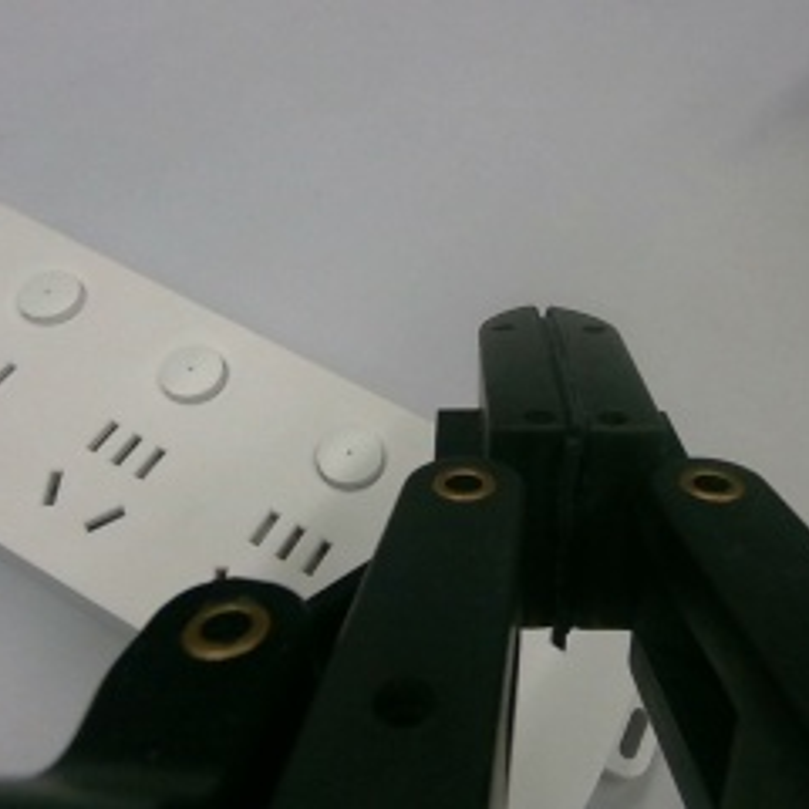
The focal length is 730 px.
Question: Determine whether the round button at pixel (x=193, y=375) is narrower than 30 millimetres. (Y/N)
Answer: Y

Question: How far apart are the power strip at pixel (x=139, y=446) and the round button at pixel (x=193, y=375) in real space, point to point?
Answer: My estimate is 20 millimetres.

